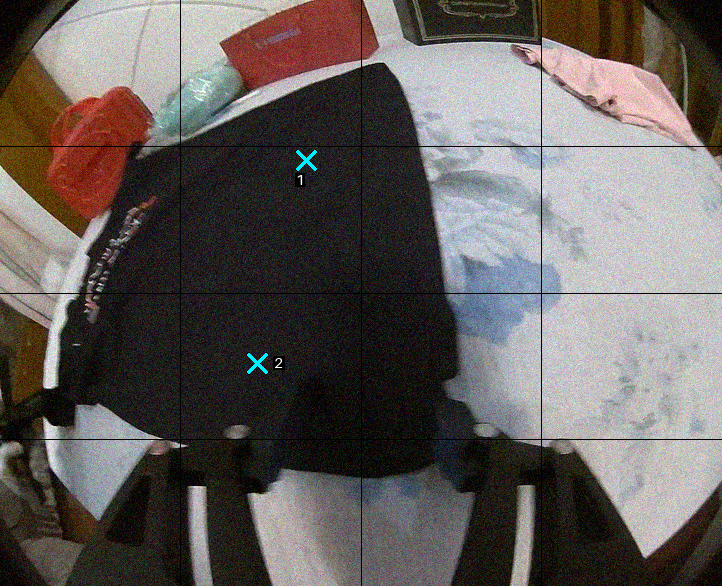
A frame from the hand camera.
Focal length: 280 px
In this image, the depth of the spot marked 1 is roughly 8.2 in.
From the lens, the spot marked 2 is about 5.8 in away.
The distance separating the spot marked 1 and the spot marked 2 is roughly 6.6 in.
